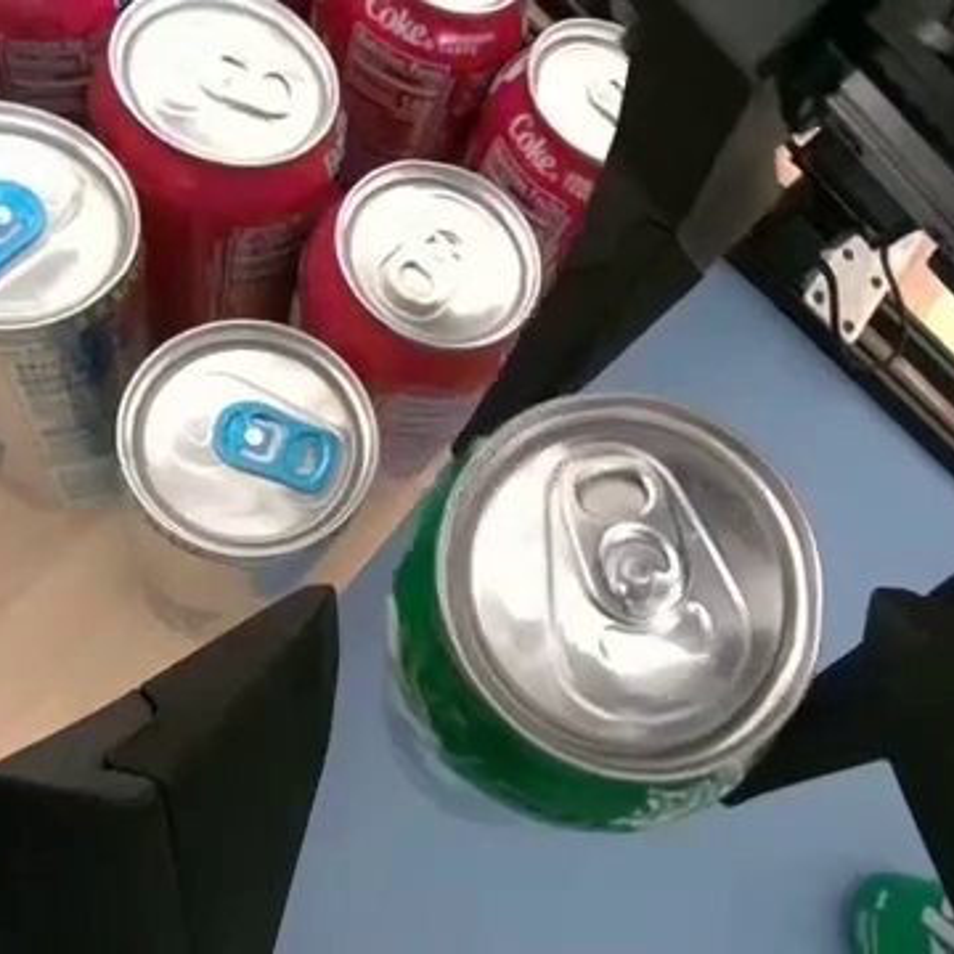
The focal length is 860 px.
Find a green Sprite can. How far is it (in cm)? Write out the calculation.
Pixel: (605, 600)
Endpoints: (511, 803), (703, 419)
Apparent size = sqrt((703 - 511)**2 + (803 - 419)**2) = 429 px
True size ~ 6.0 cm
Distance from the camera = focal length * true size / apparent size = 860 * 6.0 / 429 = 12.0 cm
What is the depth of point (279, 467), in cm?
17.7
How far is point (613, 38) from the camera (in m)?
0.26
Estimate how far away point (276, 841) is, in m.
0.09
